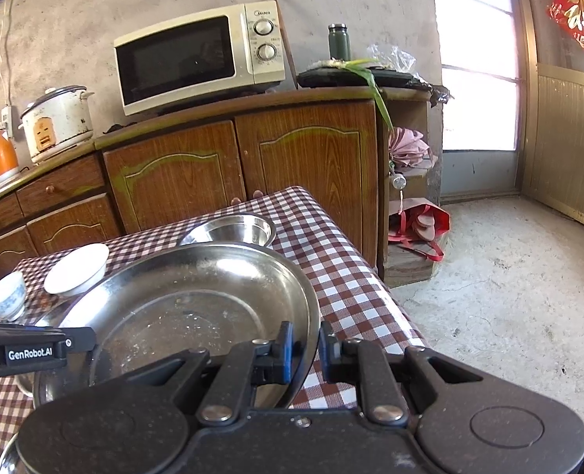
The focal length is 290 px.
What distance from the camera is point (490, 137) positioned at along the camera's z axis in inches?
61.27

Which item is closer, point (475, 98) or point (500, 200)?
point (475, 98)

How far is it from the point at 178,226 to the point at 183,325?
1.700 feet

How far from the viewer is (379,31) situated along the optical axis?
3.401 feet

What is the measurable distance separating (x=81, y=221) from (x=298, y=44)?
1.054 meters

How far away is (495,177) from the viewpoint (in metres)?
1.644

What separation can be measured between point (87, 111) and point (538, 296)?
1872mm

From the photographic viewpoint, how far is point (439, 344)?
0.778 metres

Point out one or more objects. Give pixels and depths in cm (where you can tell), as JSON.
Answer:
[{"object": "gold character", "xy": [581, 16]}, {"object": "microwave", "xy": [198, 57], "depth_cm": 66.2}, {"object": "green flask", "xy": [338, 42], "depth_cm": 82.5}]

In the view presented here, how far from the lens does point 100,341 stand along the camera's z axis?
17.2 centimetres

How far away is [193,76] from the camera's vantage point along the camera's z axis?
26.93 inches

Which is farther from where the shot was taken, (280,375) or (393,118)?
(393,118)

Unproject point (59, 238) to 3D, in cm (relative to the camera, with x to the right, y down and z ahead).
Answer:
(-76.6, -1.1, 73.7)

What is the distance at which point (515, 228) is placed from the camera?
128.4cm

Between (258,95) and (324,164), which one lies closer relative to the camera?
(258,95)

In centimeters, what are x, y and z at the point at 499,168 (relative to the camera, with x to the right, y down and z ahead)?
(142.7, -50.5, 162.1)

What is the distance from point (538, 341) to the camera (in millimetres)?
667

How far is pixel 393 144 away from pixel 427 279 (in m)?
0.532
